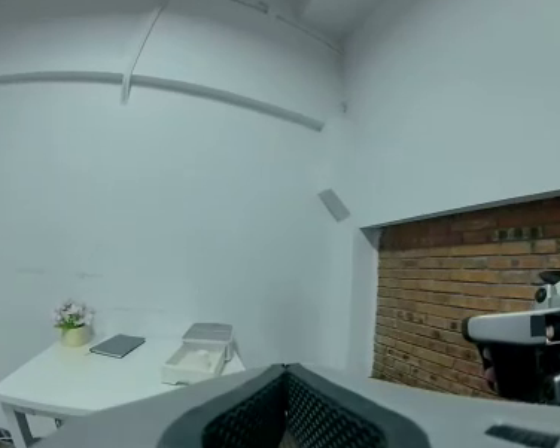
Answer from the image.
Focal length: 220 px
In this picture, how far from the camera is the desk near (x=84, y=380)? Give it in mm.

447 millimeters.

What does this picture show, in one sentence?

A room with white walls and some brickwork, seen past a dark gripper, with a few items on a white table.

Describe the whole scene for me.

The view is of an indoor space with tall white walls and an exposed brick section on the right. A white table on the left holds a potted plant with flowers, a dark flat notebook-like item and an open white box. Dark gripper parts show at the bottom, and a piece of white and black equipment is at the right edge.

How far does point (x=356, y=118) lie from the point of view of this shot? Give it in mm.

The camera is 1471 millimeters from point (x=356, y=118).

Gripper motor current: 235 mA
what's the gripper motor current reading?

235 mA

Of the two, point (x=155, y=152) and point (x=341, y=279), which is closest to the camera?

Point (x=155, y=152) is in front.

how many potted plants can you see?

One

